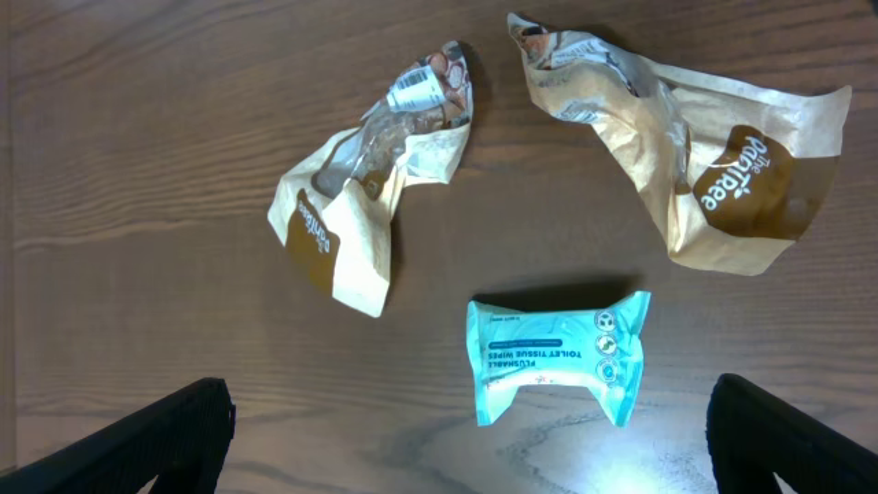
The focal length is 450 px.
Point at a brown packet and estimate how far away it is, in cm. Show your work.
Position in the image: (394, 153)
Edges: (312, 281), (430, 55)
Span in pixels = √((430 - 312)² + (281 - 55)²) = 255 px
Physical span ≈ 20.1 cm
Distance from the camera = focal length · physical span / span in pixels = 450 · 20.1 / 255 = 35.5 cm
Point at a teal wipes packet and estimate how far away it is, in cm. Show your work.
Position in the image: (568, 349)
Edges: (469, 358), (642, 358)
Span in pixels = 642 - 469 = 173 px
Physical span ≈ 11.2 cm
Distance from the camera = focal length · physical span / span in pixels = 450 · 11.2 / 173 = 29.1 cm
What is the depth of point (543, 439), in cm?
32.5
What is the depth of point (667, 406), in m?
0.300
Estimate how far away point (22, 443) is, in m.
0.513
